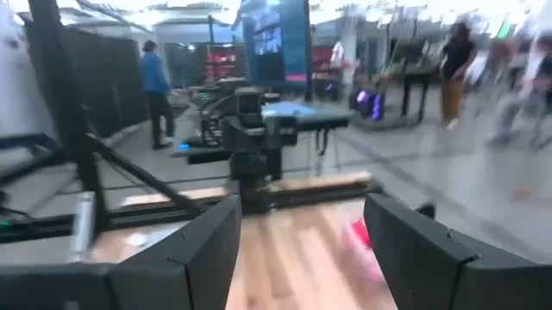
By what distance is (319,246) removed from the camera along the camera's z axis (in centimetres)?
58.3

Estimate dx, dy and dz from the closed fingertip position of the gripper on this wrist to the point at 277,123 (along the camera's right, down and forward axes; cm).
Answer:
(-1.1, -8.1, 41.9)

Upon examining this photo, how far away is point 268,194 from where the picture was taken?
759mm

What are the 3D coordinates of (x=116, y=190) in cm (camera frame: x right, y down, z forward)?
(-165.9, 35.0, 285.5)

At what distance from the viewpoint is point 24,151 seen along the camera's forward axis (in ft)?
2.401

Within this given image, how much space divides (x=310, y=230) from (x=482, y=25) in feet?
16.339

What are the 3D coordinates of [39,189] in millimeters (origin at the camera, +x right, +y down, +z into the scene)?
(-2338, 326, 2714)

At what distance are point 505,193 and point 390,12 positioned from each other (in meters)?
3.412

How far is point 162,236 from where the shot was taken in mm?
620

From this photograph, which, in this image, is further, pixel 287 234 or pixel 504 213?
pixel 504 213

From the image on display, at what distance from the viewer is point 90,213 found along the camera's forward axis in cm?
61.1

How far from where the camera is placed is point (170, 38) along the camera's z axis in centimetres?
436.5

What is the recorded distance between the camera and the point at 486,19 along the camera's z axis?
4044mm

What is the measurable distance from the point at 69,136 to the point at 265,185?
460mm

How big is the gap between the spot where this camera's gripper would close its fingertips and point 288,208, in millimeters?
635

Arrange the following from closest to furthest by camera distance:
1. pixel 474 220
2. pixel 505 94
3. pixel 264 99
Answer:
pixel 264 99, pixel 474 220, pixel 505 94

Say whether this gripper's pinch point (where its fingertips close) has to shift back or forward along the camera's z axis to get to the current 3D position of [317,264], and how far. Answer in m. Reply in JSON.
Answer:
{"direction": "forward", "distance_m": 0.421}

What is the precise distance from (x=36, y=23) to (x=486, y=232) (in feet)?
8.745

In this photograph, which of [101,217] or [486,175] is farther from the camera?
[486,175]

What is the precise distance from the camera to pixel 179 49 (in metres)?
4.392

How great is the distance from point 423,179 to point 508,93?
2.107m

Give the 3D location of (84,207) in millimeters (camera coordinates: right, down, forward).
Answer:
(-424, 111, 607)

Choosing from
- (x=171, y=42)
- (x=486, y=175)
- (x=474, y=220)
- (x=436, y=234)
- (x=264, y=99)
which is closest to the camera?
(x=436, y=234)

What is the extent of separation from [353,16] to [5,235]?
5.230 metres

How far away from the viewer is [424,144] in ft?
13.181

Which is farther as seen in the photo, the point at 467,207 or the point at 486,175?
the point at 486,175

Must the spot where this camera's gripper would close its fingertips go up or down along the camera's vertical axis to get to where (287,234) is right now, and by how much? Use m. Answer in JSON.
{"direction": "down", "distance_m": 0.156}
